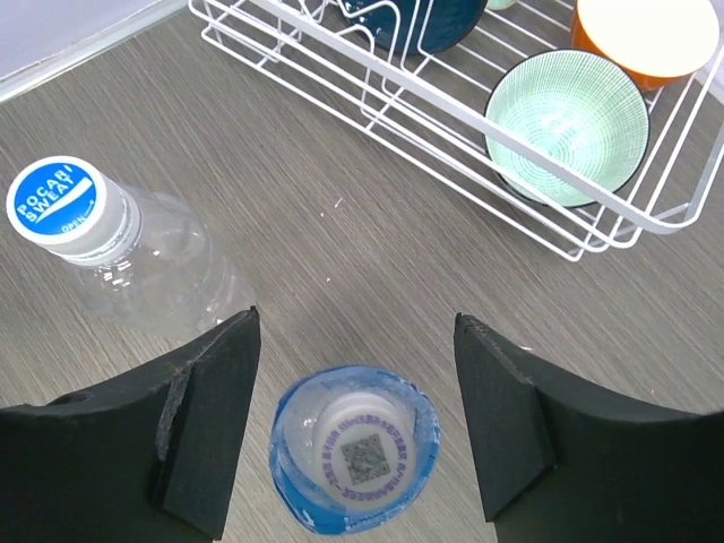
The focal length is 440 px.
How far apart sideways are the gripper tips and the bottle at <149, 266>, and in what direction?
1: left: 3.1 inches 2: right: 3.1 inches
1

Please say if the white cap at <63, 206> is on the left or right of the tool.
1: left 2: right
1

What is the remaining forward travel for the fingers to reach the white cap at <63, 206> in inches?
0.7 inches

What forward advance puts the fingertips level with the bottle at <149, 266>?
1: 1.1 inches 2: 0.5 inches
1

